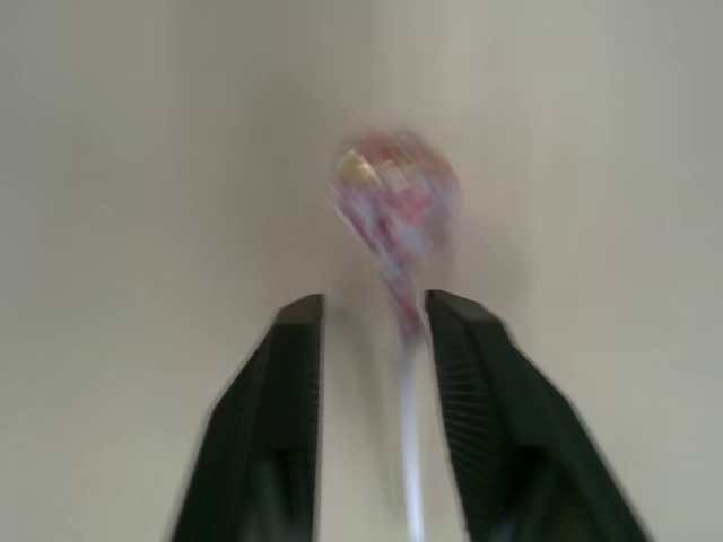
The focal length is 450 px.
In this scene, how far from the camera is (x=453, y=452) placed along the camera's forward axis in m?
0.081

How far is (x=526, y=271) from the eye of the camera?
0.103 metres

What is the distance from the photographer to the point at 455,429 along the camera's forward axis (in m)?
0.080

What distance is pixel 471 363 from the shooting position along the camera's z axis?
71mm

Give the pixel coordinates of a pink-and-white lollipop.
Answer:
(394, 197)

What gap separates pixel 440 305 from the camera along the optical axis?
89 mm
